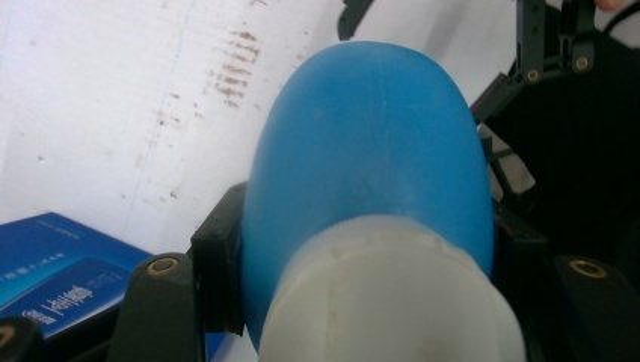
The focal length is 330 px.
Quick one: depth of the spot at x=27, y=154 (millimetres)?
356 millimetres
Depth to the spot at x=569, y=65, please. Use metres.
0.177 metres
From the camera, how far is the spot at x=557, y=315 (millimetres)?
63 millimetres
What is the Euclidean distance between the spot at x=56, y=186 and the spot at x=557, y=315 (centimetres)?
45.6 centimetres
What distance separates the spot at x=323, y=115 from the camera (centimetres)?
7.3 centimetres
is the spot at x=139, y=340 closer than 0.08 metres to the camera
Yes
